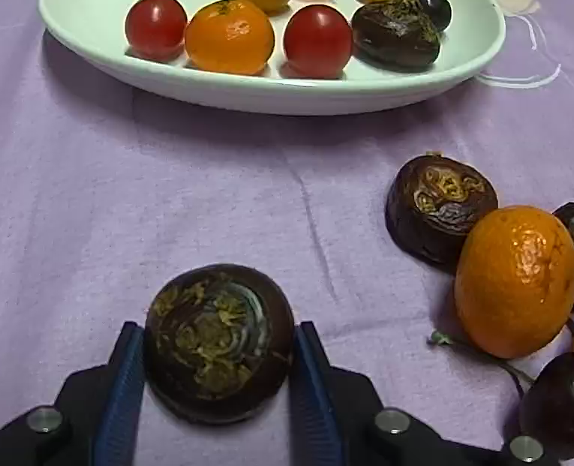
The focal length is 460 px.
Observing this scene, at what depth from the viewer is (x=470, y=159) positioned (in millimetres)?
186

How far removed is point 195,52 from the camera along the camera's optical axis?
6.94 inches

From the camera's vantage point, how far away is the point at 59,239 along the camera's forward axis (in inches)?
5.56

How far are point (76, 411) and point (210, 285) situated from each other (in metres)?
0.047

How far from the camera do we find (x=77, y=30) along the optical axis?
188mm

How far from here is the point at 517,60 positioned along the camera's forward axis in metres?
0.251

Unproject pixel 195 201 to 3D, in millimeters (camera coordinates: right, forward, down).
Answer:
(-31, 157, -11)

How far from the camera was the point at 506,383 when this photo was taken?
0.128 m

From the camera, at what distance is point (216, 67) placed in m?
0.177

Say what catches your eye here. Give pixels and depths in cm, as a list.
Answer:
- dark chestnut (218,342): 10.5 cm

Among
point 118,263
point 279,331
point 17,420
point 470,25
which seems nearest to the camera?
point 17,420

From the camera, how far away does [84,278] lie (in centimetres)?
13.4

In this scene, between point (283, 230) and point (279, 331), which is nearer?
point (279, 331)

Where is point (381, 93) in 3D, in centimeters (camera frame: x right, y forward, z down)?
(3.4, 15.4, -4.8)

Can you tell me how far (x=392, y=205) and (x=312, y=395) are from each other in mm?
79

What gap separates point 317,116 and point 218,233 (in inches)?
2.84

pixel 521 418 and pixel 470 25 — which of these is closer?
pixel 521 418

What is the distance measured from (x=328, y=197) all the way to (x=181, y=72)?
0.067m
